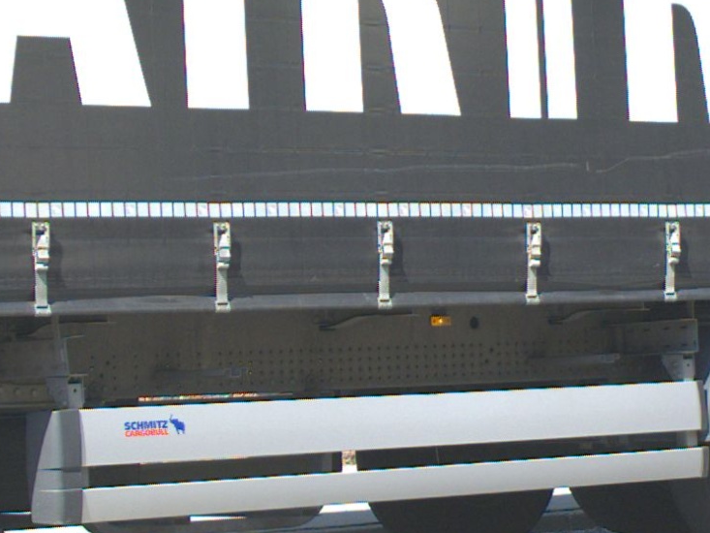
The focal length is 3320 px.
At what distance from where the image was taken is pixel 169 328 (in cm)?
1263

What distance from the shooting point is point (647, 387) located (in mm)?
14237

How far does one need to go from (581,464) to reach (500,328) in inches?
89.0

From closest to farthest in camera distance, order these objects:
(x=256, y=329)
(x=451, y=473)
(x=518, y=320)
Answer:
(x=256, y=329) → (x=518, y=320) → (x=451, y=473)

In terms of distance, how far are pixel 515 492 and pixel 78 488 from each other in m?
1.78

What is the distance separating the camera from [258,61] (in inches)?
481

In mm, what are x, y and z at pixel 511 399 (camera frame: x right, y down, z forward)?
(712, 600, 15092)

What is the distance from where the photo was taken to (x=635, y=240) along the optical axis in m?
13.5

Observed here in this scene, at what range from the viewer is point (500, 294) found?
43.2 feet

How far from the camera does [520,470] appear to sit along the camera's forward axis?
13054 millimetres

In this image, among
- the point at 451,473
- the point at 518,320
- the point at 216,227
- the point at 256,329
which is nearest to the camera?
the point at 216,227

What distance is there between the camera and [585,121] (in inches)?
519

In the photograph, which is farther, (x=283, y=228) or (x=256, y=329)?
(x=256, y=329)

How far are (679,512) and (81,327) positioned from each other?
16.9 ft

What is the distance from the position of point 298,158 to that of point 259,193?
705 millimetres

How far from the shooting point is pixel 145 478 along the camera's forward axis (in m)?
13.6

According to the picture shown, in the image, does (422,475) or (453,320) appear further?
(422,475)

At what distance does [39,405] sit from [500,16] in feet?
7.87

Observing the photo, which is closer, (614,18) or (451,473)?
(614,18)

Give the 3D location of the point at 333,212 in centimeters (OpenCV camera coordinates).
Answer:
(-8, -20, 1243)

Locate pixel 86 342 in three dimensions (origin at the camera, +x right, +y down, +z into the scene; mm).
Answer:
(-988, 278, 12235)

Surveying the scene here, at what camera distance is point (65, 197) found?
11832mm

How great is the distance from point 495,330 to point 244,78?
199 centimetres
